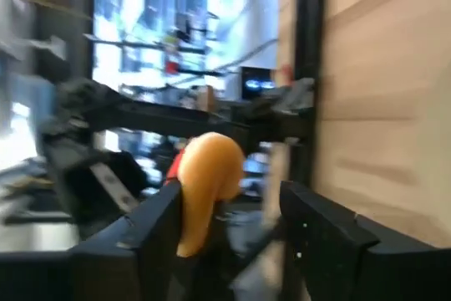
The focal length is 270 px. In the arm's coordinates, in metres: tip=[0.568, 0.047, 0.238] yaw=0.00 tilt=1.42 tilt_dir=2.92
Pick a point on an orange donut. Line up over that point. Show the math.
Orange donut: pixel (206, 181)
Where the gripper would land: (237, 194)
Error right in the image ≈ 0.003 m
Error up in the image ≈ 0.007 m
Image right, in the arm's axes = (cos(yaw), sin(yaw)) = (cos(0.00), sin(0.00)) = (1.000, 0.000)
Image up, in the arm's axes = (-sin(yaw), cos(yaw)) = (0.000, 1.000)
Move = error right × image right + error up × image up = 0.003 × (1.000, 0.000) + 0.007 × (0.000, 1.000) = (0.003, 0.007) m
Goal = tip + move = (0.568, 0.047) + (0.003, 0.007) = (0.571, 0.054) m
Distance to move = √(0.003² + 0.007²) = 0.008 m
Lined up already (within 0.02 m)? 0.008 < 0.02, so yes
